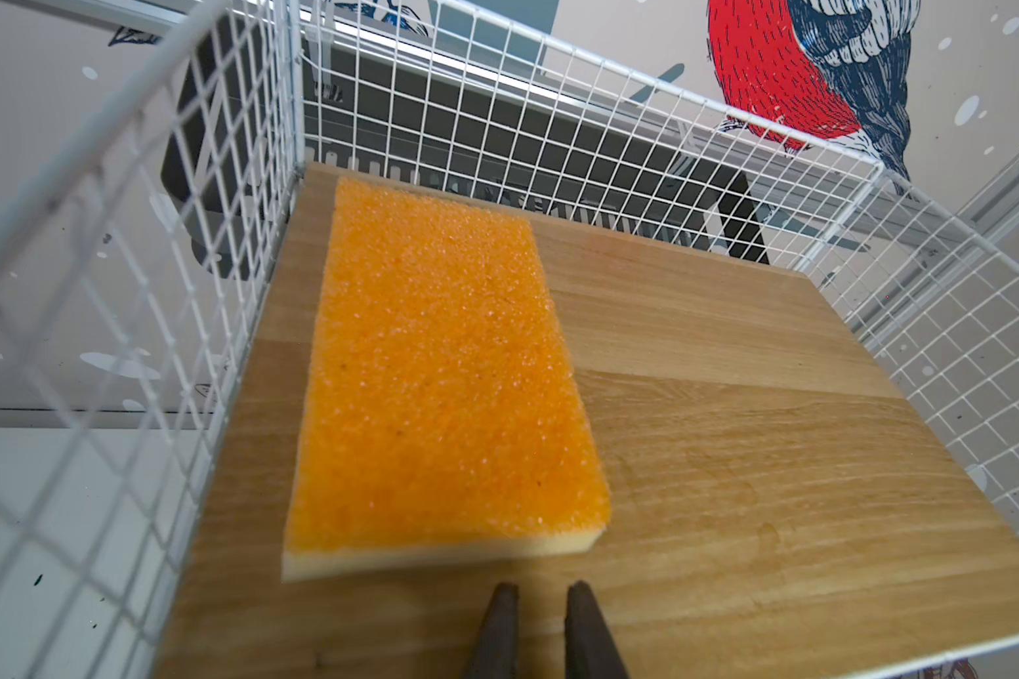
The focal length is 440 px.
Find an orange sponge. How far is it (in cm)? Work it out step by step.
Location: (448, 461)
Edges: (309, 378), (586, 418)
Span in pixels = sqrt((586 - 309)**2 + (418 - 378)**2) = 280 px
Real span ~ 6.7 cm
Depth = focal length * real span / span in pixels = 440 * 6.7 / 280 = 10.5 cm
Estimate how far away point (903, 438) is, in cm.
20.4
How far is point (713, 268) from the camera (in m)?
0.25
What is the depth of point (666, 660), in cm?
10.6
